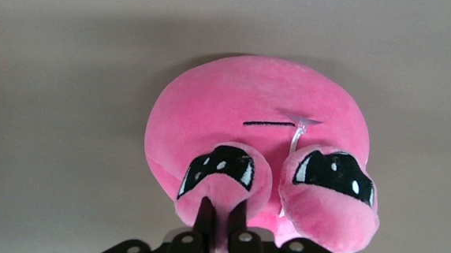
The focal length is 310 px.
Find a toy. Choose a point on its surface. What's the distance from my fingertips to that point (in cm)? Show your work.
Where the fingertips would meet: at (223, 213), depth ~ 16.4 cm
Toy: at (259, 129), depth ~ 19.7 cm
Forward = object depth - fingertip depth = 19.7 - 16.4 = 3.3 cm
Right of the fingertips ~ 2.0 cm
Down from the fingertips ~ -4.2 cm
Distance = sqrt(forward**2 + right**2 + down**2) = sqrt(3.3**2 + 2.0**2 + (-4.2)**2) = 5.7 cm
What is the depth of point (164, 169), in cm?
22.0
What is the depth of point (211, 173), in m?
0.16
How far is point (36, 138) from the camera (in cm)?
33.5
